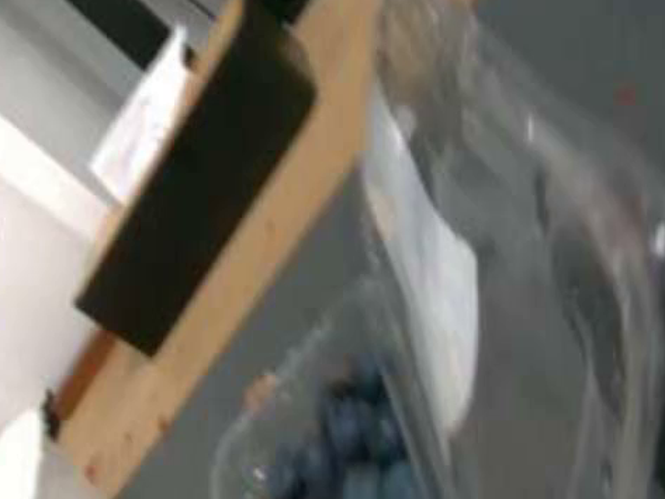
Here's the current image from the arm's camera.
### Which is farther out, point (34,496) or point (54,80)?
point (54,80)

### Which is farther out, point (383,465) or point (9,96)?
point (9,96)

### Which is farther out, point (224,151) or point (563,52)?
point (224,151)

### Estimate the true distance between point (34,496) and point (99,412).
approximately 29.0 centimeters

